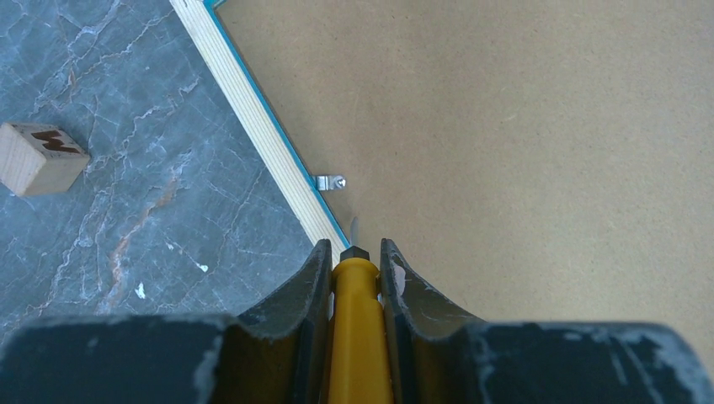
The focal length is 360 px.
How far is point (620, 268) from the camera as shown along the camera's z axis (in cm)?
18.7

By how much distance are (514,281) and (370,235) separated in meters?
0.08

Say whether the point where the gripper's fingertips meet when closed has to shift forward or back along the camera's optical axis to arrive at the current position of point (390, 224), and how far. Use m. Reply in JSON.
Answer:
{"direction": "forward", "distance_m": 0.049}

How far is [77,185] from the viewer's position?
0.744 ft

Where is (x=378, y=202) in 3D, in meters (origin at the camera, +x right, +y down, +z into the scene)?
(0.008, 0.000, 0.198)

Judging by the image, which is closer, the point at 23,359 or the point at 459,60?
the point at 23,359

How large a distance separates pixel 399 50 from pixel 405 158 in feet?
0.18

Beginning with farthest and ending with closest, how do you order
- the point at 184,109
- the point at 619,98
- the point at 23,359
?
1. the point at 184,109
2. the point at 619,98
3. the point at 23,359

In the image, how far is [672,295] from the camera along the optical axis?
18.6 cm

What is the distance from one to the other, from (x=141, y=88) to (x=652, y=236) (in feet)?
0.95

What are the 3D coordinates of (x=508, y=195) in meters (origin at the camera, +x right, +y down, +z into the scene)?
(0.075, -0.004, 0.189)

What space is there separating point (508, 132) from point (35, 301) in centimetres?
31.8

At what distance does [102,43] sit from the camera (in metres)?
0.21

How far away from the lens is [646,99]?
17.4 cm

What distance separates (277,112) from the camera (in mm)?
200

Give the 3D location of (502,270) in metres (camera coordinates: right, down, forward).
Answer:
(0.075, 0.036, 0.195)

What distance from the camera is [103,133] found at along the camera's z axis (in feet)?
0.72

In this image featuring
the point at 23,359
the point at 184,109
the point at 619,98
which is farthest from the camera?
the point at 184,109

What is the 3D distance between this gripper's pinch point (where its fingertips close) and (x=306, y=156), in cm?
7.3

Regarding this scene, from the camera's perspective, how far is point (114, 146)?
0.22m

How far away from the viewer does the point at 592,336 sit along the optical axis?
0.03 m

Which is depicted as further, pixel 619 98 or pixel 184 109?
pixel 184 109

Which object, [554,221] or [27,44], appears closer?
[554,221]

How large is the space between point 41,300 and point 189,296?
0.11 metres

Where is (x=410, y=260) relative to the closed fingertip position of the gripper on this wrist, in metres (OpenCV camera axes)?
(0.028, 0.013, 0.051)

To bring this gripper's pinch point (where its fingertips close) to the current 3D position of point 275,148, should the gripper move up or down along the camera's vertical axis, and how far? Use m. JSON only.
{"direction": "up", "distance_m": 0.047}

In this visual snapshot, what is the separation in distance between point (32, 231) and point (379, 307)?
0.27 meters
